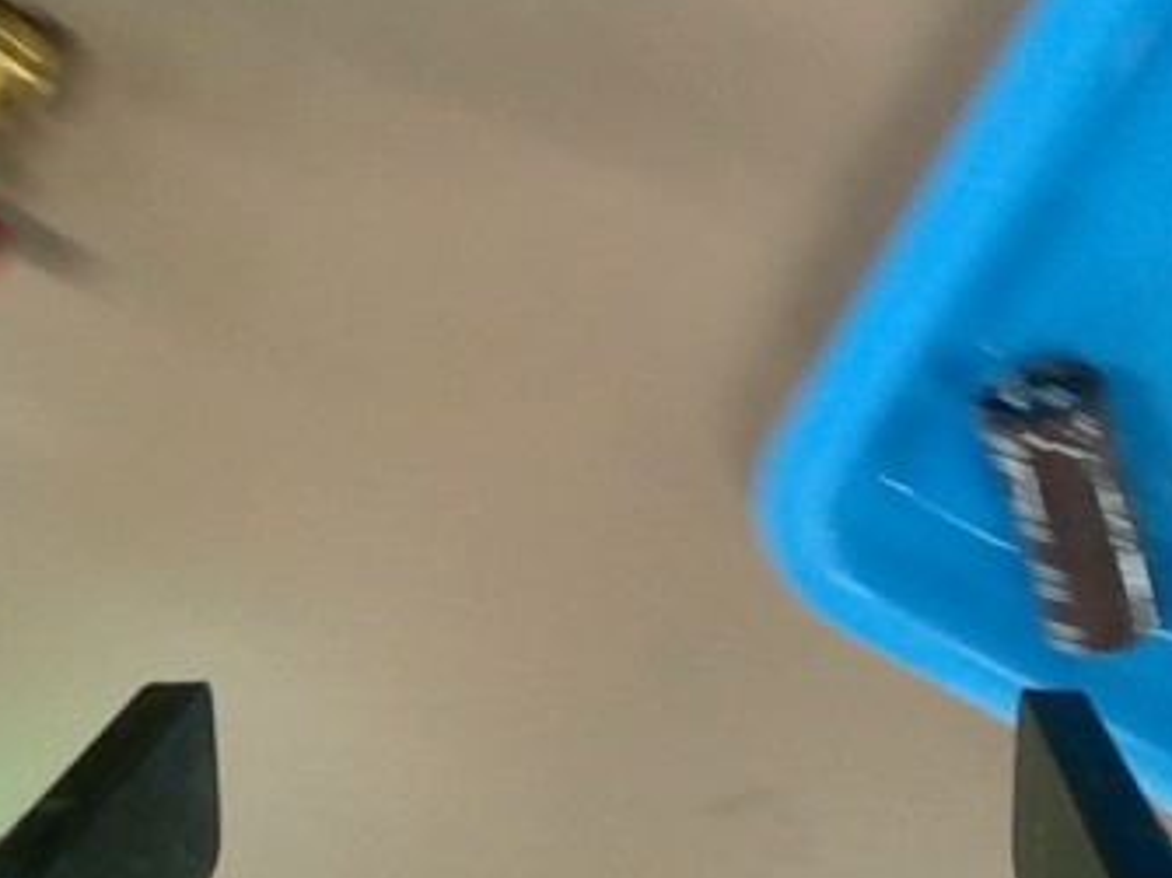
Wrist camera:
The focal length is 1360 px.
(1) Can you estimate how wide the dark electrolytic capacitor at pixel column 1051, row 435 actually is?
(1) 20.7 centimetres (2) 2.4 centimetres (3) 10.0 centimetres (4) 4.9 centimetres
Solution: (2)
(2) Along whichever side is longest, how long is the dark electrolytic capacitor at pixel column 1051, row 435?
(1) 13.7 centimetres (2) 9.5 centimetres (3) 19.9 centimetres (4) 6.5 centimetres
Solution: (4)
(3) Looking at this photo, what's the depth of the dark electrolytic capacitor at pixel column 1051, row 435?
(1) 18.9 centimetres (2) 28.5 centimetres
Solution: (2)
